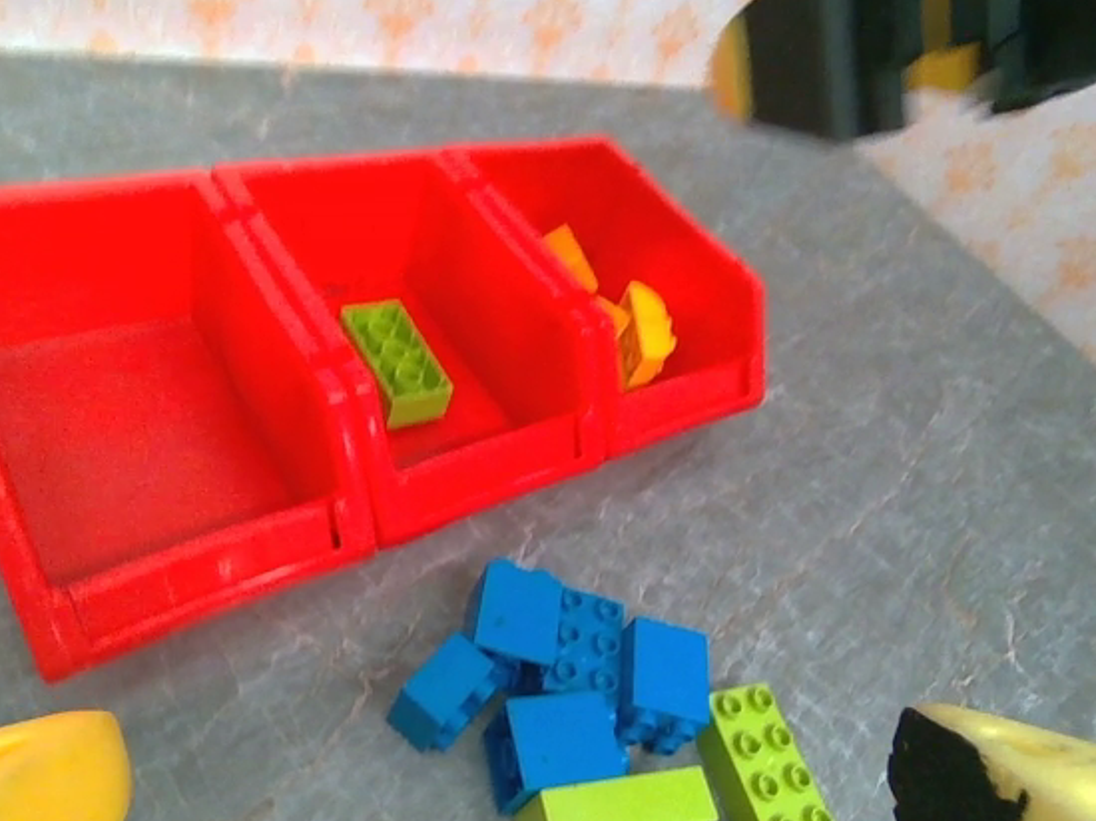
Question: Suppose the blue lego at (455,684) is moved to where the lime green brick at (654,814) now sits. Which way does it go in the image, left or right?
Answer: Right

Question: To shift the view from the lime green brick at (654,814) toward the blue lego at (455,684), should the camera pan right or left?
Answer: Left

